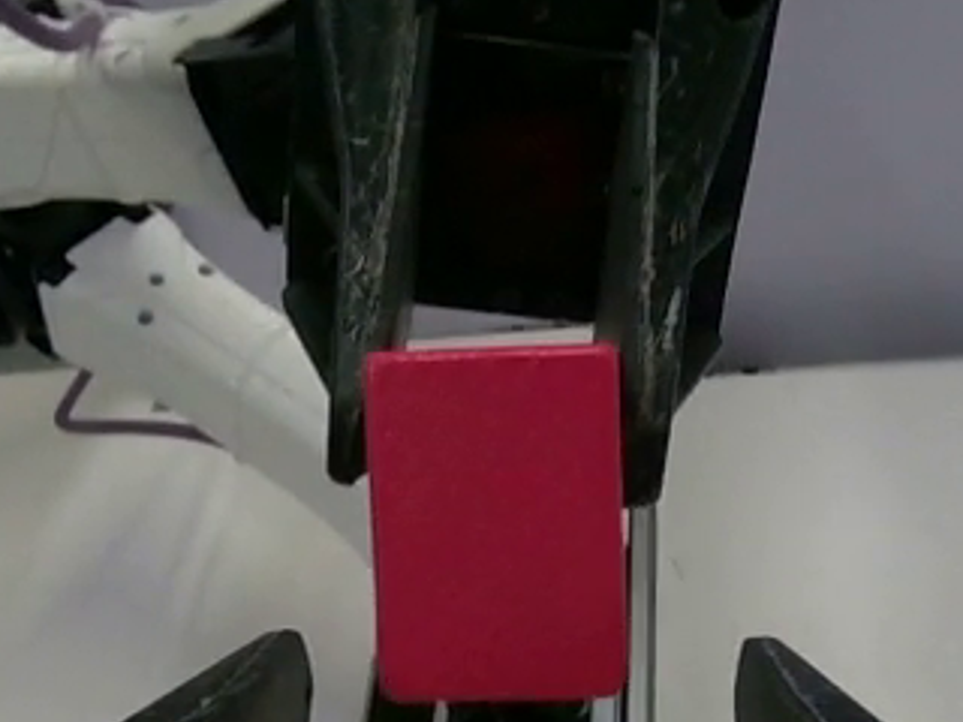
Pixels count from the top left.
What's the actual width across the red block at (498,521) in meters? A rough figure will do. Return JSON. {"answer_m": 0.03}
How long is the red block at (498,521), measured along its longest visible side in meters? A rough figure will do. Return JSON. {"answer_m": 0.04}
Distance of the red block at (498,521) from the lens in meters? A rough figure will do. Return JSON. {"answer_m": 0.14}
